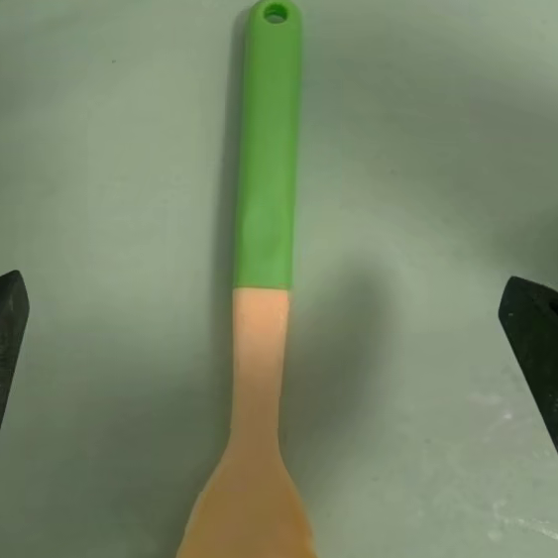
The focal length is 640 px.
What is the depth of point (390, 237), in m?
0.169
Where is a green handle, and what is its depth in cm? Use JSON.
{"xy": [275, 25], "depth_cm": 16.1}
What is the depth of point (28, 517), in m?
0.165
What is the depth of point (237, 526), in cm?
15.0
